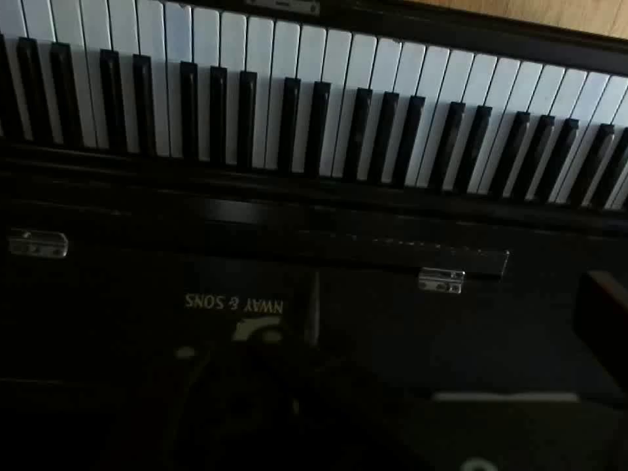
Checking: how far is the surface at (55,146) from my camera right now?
around 49.6 centimetres
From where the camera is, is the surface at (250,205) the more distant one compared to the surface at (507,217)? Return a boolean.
false
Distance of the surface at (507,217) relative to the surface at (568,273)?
around 8.5 centimetres
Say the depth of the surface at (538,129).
around 48.0 centimetres
